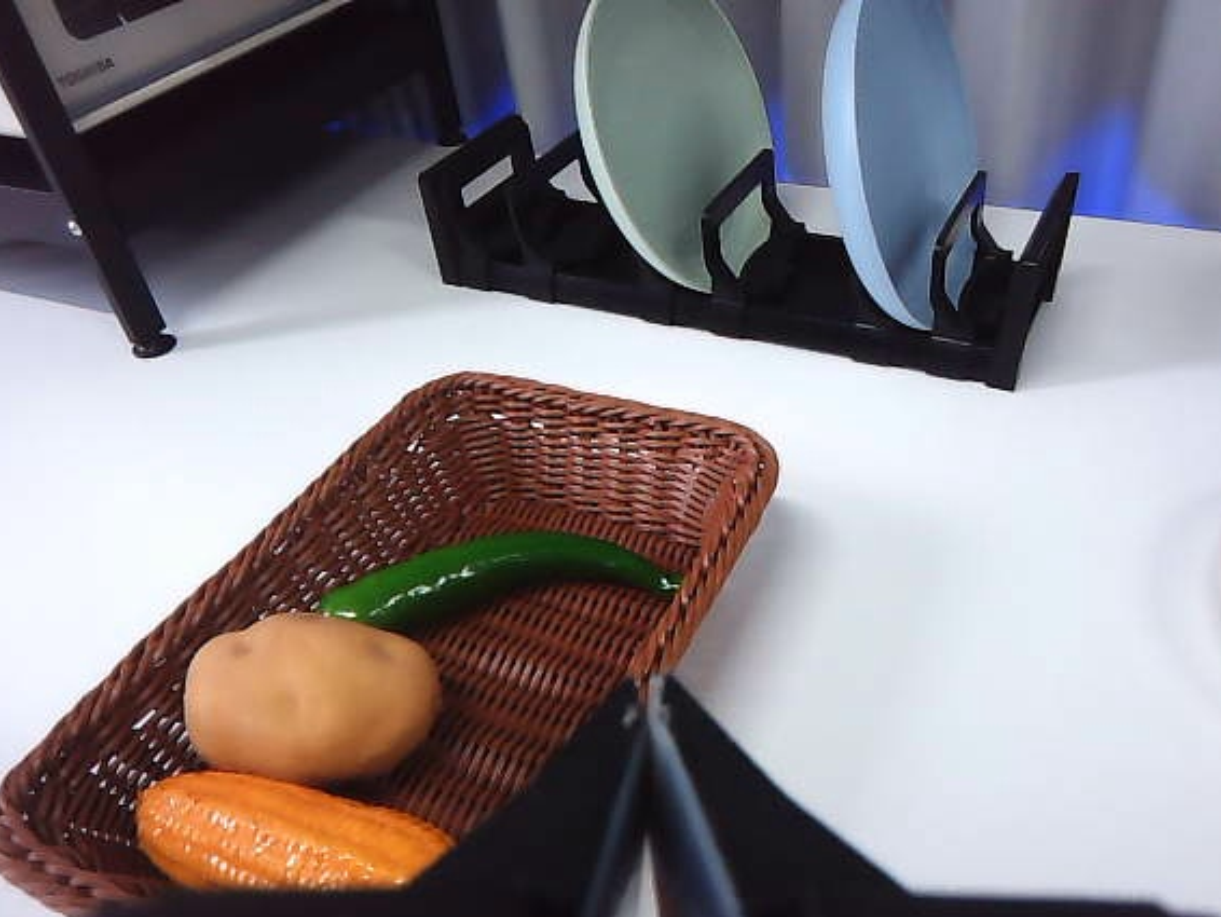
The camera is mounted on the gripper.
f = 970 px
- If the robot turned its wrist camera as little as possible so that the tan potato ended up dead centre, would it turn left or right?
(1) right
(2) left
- 2
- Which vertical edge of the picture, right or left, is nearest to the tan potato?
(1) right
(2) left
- 2
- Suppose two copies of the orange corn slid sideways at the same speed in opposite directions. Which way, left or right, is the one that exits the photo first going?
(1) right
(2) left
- 2
